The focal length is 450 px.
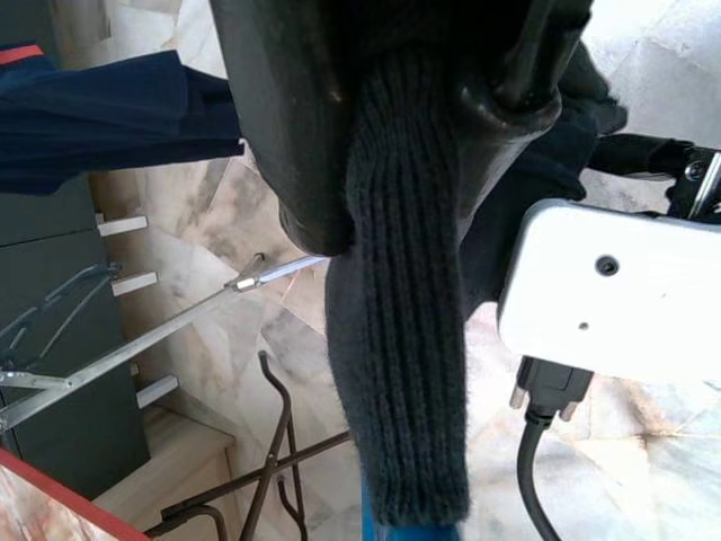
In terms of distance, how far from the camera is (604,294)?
13.1cm

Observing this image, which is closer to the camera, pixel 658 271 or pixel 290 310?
pixel 658 271

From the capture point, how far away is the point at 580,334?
5.47 inches

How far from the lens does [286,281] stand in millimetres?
1170

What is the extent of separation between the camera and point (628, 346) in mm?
135

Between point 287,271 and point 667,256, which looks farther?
point 287,271

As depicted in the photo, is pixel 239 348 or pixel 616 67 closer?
pixel 616 67

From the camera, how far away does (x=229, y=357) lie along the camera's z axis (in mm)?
1381

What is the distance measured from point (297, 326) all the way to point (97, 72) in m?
0.78

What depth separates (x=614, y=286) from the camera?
0.13 meters

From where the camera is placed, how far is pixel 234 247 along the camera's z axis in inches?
49.14

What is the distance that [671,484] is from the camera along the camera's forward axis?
2.880ft

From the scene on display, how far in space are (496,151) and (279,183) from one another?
0.110 feet

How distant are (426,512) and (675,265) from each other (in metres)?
0.10

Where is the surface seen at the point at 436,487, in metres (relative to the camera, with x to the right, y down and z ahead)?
(0.010, 0.028, 0.060)

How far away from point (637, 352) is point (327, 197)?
117 millimetres

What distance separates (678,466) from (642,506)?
0.13m

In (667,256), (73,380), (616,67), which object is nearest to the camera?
(667,256)

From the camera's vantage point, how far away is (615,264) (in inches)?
5.01

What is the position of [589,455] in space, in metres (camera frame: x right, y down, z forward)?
(0.483, 0.375, 0.943)

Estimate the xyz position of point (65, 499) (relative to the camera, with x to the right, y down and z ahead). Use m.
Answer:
(-0.390, 0.292, 0.588)

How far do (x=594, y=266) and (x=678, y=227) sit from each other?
0.075ft

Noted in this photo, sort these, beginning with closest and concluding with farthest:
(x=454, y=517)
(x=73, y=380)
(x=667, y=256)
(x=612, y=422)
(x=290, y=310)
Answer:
(x=454, y=517), (x=667, y=256), (x=73, y=380), (x=612, y=422), (x=290, y=310)
